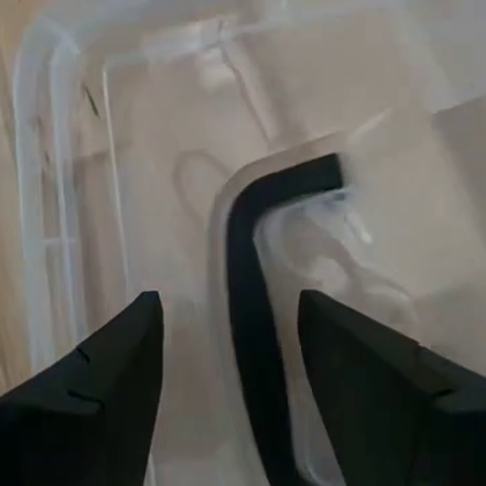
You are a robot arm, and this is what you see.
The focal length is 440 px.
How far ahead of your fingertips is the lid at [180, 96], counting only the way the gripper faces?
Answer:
Roughly 6.5 centimeters ahead of the tips.
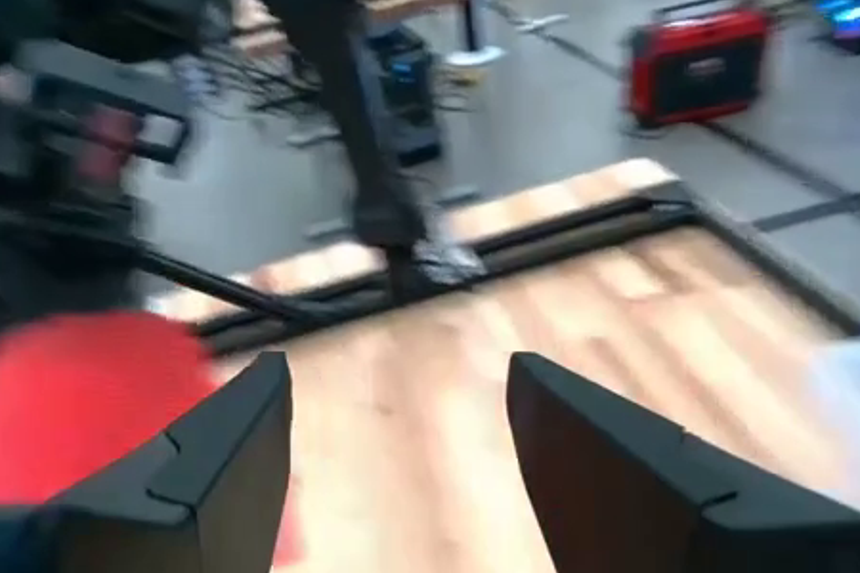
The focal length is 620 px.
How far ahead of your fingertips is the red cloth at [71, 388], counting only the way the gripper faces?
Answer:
Roughly 8.5 centimeters ahead of the tips.
